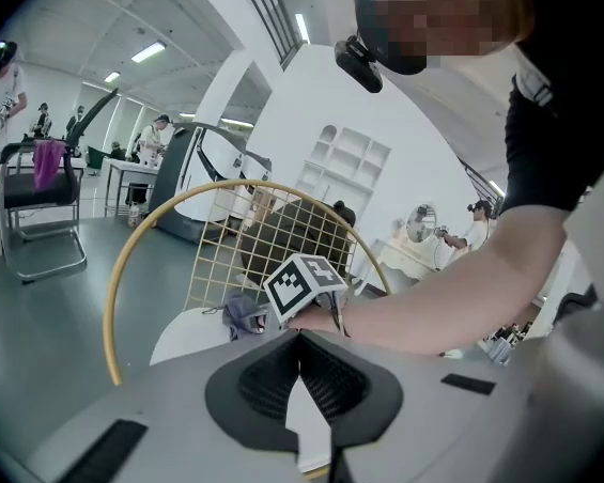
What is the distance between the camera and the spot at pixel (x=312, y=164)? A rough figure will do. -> About 2.1 m
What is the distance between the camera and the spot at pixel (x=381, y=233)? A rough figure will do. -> About 2.1 m
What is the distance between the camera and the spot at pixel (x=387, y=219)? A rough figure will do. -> About 2.1 m
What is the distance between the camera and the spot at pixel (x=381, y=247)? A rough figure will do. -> About 1.9 m
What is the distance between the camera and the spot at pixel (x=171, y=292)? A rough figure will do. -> About 0.8 m
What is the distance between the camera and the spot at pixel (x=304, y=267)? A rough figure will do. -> About 0.2 m
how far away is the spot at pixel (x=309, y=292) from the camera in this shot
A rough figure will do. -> About 0.2 m
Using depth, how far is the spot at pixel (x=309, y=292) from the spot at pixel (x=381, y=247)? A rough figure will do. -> About 2.0 m
